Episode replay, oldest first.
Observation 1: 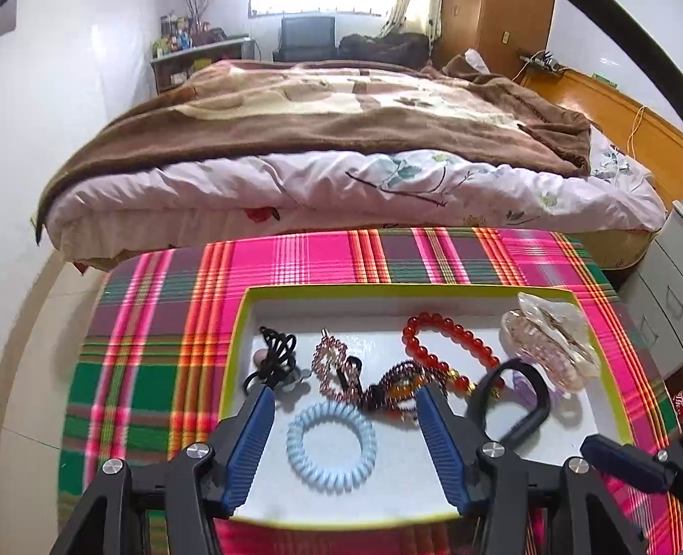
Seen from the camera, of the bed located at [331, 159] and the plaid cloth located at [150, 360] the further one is the bed.
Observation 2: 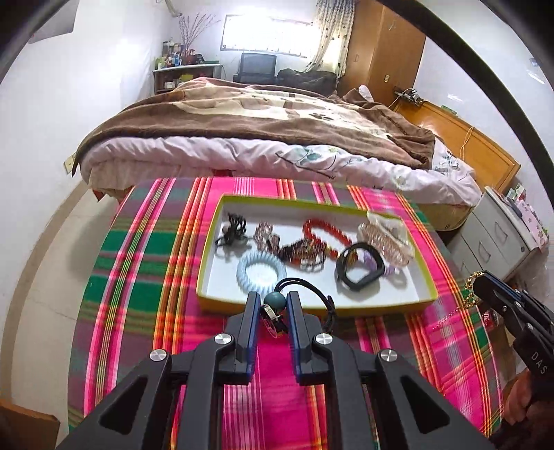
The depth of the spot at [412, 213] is 384 millimeters.
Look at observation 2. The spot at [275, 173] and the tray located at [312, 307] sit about 490 millimeters from each other.
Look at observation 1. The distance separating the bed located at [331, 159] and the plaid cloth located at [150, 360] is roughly 450 millimeters.
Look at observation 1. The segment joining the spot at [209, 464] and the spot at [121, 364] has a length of 189 millimeters.
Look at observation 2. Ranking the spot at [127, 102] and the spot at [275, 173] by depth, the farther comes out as the spot at [127, 102].
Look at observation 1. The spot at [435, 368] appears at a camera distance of 195 millimeters.
